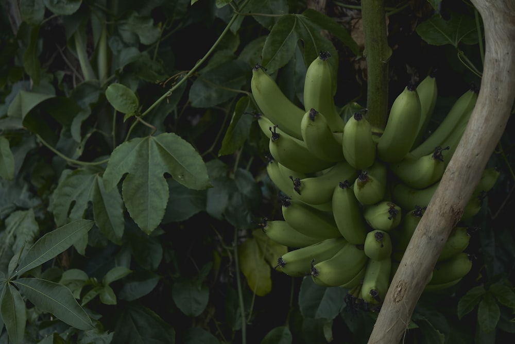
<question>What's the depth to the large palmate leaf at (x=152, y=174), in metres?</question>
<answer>Approximately 1.502m.</answer>
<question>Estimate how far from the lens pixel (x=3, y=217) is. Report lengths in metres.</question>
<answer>I'd say 1.868m.</answer>
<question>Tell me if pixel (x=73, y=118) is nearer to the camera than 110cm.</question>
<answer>no</answer>
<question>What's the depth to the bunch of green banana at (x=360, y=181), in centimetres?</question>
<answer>It's roughly 123.2cm from the lens.</answer>
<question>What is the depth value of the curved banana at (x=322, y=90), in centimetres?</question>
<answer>Looks like 128.1cm.</answer>
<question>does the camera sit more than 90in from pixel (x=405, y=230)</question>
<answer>no</answer>
